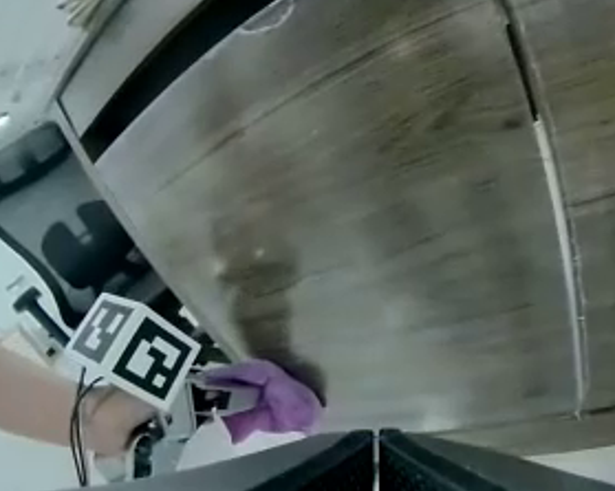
I'd like the distance from the camera to the point at (256, 148). (in metres) Answer in JSON.
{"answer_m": 0.250}

Work out how far the point at (402, 421) is from the camera's viewpoint. (in metres) Answer in JSON.
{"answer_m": 0.362}

Of the purple cloth at (278, 399) and the dark wooden two-door cabinet at (549, 146), which is a longer way from the camera? Answer in JSON.
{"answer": "purple cloth"}

Tell me how far into the scene the point at (206, 89) sits, measured from the camera. (in metres) Answer in JSON.
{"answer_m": 0.241}

